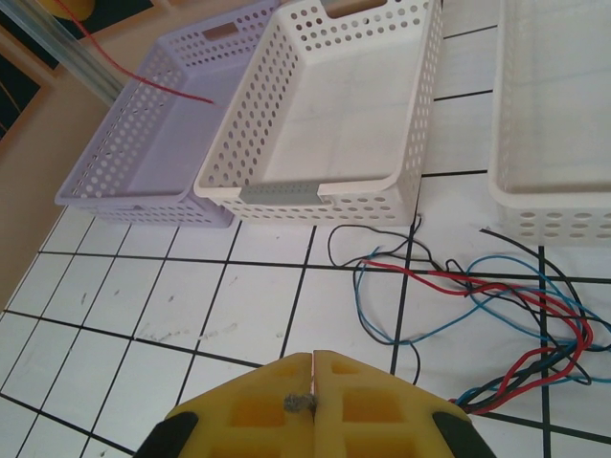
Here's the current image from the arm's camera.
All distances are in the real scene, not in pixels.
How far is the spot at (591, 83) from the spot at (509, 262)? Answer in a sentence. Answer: It comes to 185 millimetres.
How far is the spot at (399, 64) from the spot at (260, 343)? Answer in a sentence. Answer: It comes to 354 millimetres.
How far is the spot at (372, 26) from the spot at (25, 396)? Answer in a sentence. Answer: It comes to 624 millimetres.
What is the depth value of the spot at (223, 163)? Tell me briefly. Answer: Estimated at 406 millimetres.
